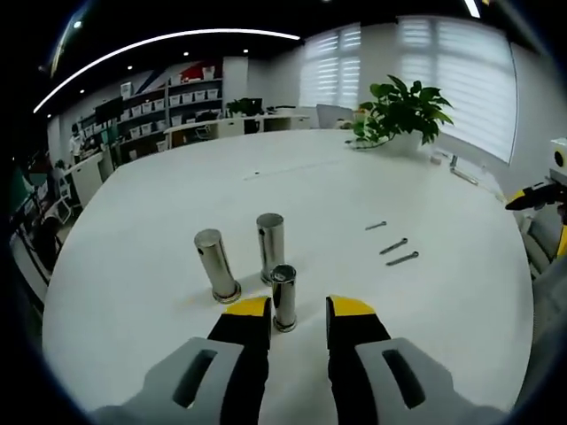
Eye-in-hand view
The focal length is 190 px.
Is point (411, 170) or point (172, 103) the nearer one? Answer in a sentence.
Of the two, point (411, 170) and point (172, 103), the one nearest the camera is point (411, 170).
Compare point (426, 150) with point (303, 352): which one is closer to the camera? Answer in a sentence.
For point (426, 150) versus point (303, 352), closer to the camera is point (303, 352).
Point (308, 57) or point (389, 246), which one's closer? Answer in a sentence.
Of point (389, 246) and point (308, 57), nearest the camera position is point (389, 246).
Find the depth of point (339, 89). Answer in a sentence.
The distance between the lens and point (339, 89) is 103.8 in.
